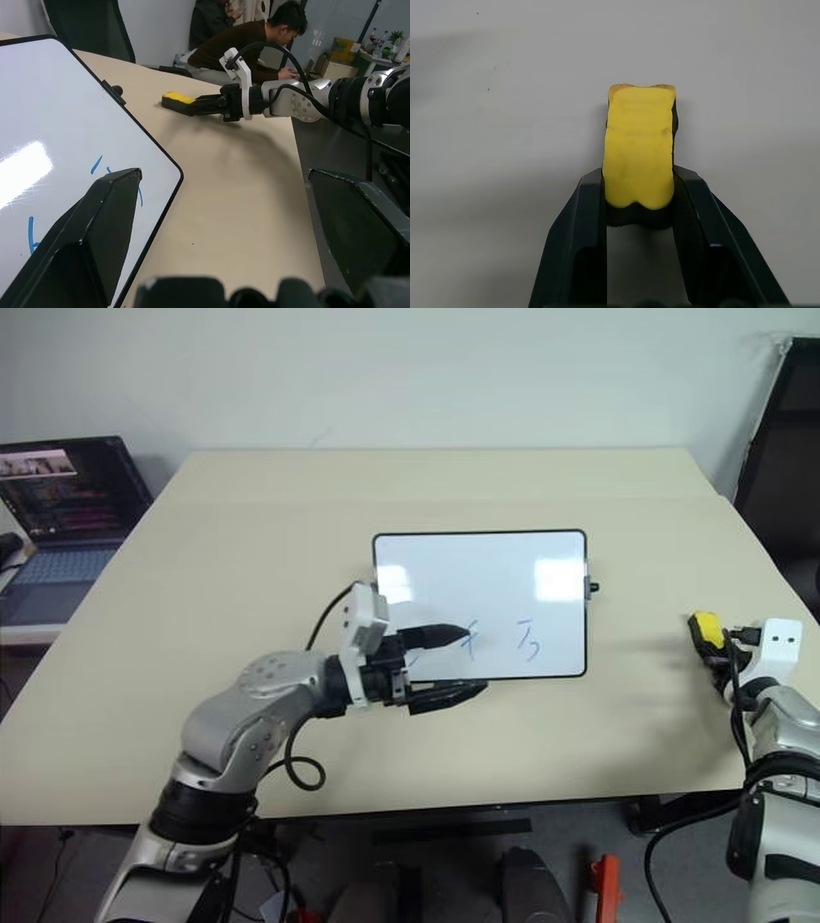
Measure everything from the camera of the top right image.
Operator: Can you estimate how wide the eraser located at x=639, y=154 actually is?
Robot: 1.0 inches.
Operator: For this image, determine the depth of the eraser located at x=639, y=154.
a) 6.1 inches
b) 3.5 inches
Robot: b
